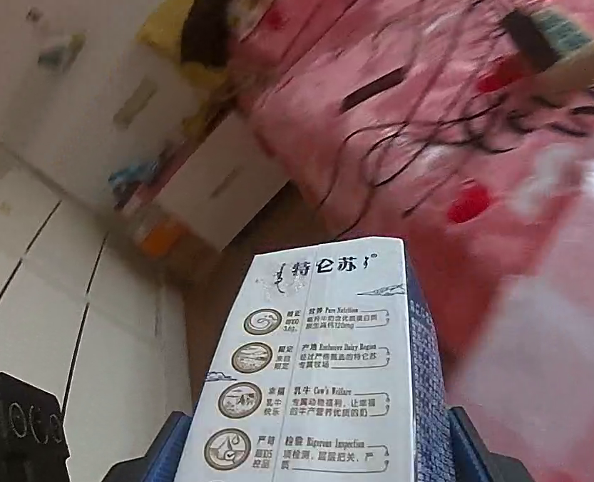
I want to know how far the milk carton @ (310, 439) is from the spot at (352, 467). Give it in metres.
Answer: 0.012 m
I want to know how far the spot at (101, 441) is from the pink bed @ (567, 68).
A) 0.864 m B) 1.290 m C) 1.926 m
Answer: B
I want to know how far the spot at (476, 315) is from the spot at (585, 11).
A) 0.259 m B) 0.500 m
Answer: B
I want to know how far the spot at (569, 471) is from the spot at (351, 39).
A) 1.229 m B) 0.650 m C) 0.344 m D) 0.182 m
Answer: A
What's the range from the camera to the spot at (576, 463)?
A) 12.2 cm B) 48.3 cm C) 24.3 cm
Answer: A
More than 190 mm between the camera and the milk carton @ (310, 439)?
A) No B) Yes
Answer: A
